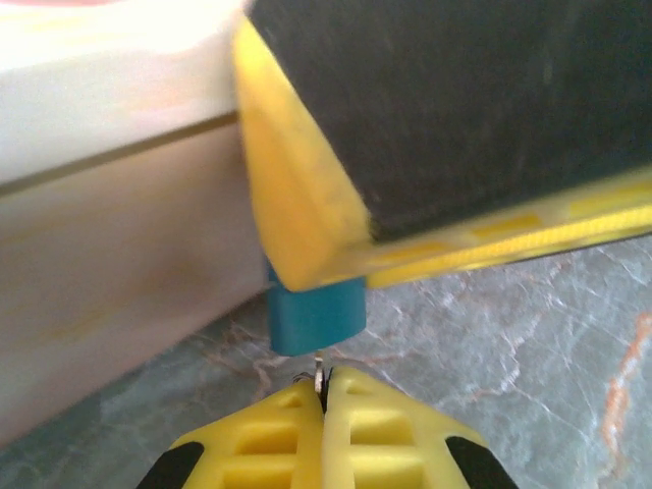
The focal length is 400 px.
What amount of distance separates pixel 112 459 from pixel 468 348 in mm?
110

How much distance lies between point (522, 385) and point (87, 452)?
0.128 m

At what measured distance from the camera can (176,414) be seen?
11.5 centimetres

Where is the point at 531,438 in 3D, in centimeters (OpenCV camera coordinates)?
(6.1, 5.6, 11.4)

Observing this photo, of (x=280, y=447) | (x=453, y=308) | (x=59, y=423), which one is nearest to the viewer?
(x=280, y=447)

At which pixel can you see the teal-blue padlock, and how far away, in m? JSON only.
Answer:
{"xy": [317, 317], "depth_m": 0.089}

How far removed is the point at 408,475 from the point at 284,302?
0.042 metres

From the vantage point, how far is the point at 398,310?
0.137 m

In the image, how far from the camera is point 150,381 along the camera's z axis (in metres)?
0.121

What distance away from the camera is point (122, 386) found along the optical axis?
0.119 metres

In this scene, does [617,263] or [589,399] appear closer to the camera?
[589,399]

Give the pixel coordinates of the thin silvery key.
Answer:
[321, 365]

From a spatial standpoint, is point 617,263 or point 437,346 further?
point 617,263

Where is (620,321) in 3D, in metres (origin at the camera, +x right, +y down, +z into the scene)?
(0.104, 0.026, 0.137)

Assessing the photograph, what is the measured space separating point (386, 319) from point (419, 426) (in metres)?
0.070

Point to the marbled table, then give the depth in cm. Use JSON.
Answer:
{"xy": [530, 347], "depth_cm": 13.1}

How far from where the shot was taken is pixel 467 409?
0.389 ft

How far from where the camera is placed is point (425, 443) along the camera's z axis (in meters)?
0.060

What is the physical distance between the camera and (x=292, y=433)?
0.070 metres

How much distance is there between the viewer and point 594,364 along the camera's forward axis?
0.420 feet
